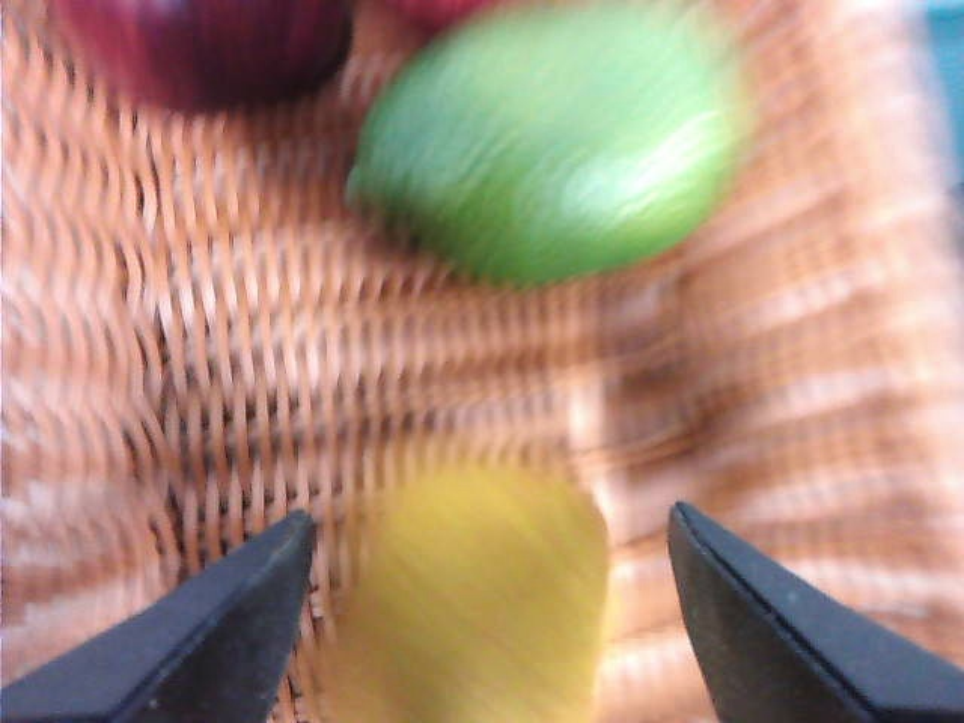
The alignment correction needed for the green fruit at (550, 143) in the gripper's own frame is 1.0 cm right and 6.4 cm up.
In tool coordinates, the vertical delta from the gripper's pointing axis to the blurred yellow fruit at (475, 595) is 0.7 cm down.
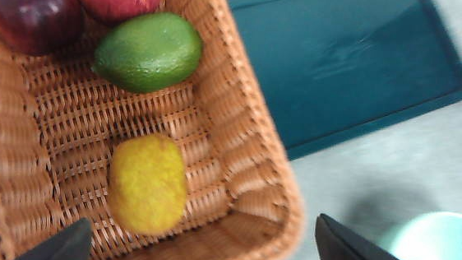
The alignment correction needed for the dark purple fruit at (34, 8) in the gripper's own frame is 11.5 cm left and 6.4 cm up.
In tool coordinates, the vertical delta from the gripper's pointing axis to the green avocado at (150, 52) is 3.4 cm up.
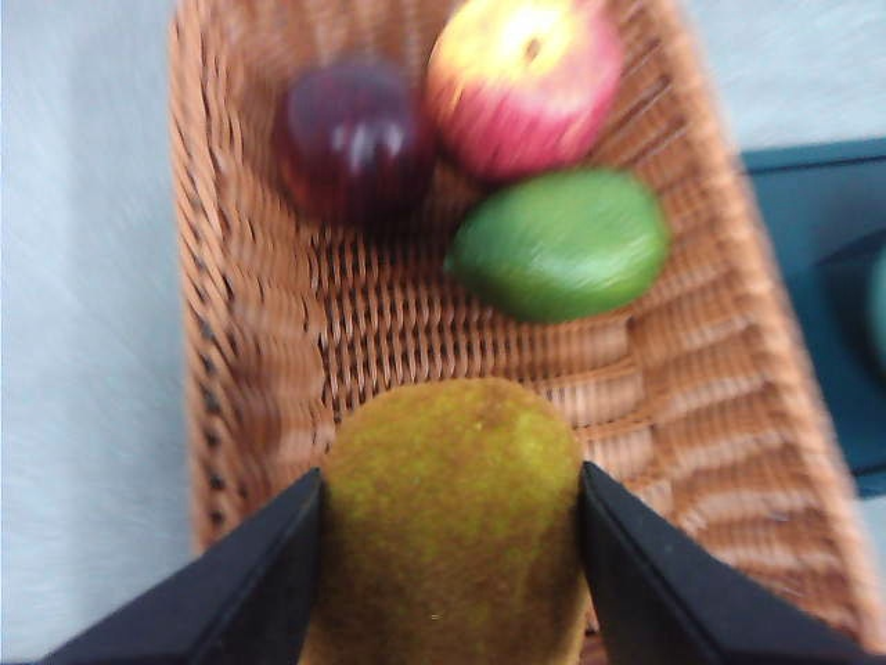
The alignment correction needed for the dark purple plum at (353, 139) in the gripper's own frame is 3.5 cm left and 5.8 cm up.
In tool coordinates, the vertical delta from the gripper's pointing axis to the green fruit at (561, 245) is 2.3 cm up.
